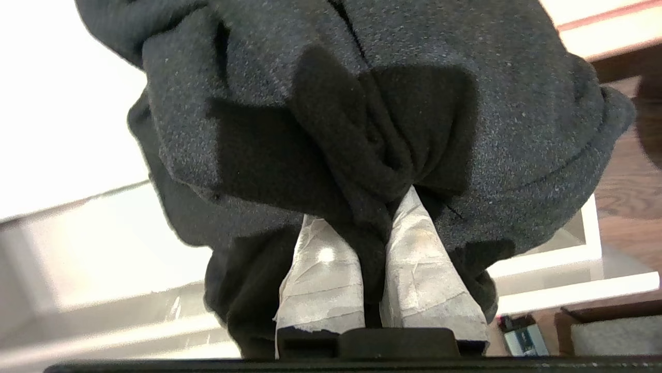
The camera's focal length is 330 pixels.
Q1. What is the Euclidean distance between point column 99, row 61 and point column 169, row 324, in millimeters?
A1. 404

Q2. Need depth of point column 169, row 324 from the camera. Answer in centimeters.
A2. 54.5

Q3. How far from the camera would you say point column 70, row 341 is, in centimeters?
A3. 55.7

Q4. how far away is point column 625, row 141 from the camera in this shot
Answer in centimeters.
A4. 87.7

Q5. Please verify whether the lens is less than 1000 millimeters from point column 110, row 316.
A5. yes

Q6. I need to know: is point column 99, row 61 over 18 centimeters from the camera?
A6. yes

